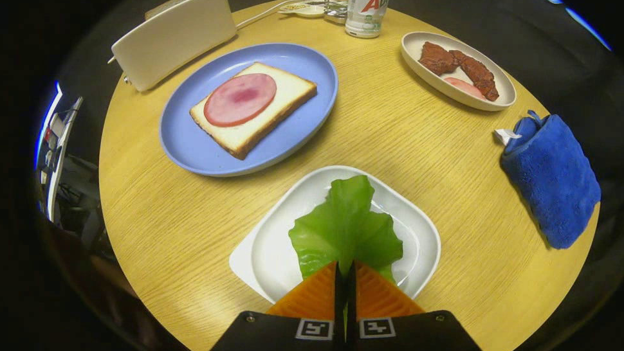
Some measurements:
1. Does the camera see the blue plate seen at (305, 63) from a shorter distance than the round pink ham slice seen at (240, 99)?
No.
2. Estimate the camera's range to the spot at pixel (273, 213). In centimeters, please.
17.0 centimeters.
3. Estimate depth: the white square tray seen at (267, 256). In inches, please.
6.3 inches.
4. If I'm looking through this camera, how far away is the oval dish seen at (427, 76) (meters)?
0.214 meters.
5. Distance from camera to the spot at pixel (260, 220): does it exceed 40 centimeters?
No.
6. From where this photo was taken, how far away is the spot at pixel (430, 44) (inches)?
10.0 inches.
